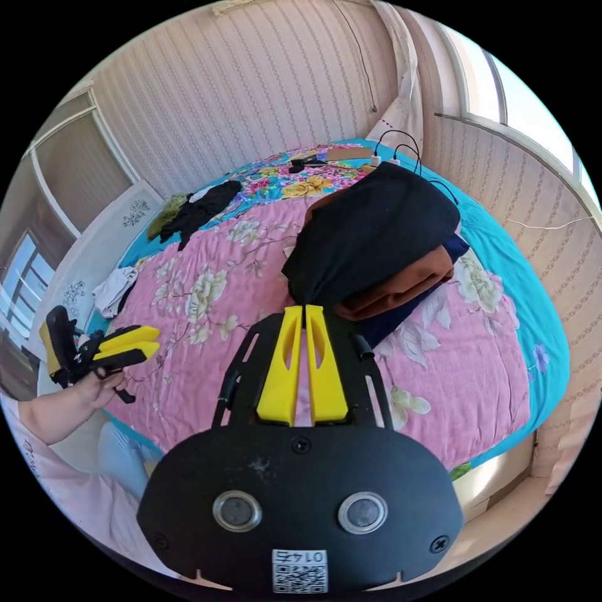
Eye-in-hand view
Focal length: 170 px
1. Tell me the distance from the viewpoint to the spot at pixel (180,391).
Roughly 364 millimeters.
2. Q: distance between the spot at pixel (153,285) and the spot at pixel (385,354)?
I get 971 millimeters.
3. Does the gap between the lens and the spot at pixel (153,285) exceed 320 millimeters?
yes
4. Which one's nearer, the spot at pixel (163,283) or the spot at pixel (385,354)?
The spot at pixel (385,354) is in front.
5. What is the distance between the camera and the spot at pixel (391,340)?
It's 302 millimeters away.
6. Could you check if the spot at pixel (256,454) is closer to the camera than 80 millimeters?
yes
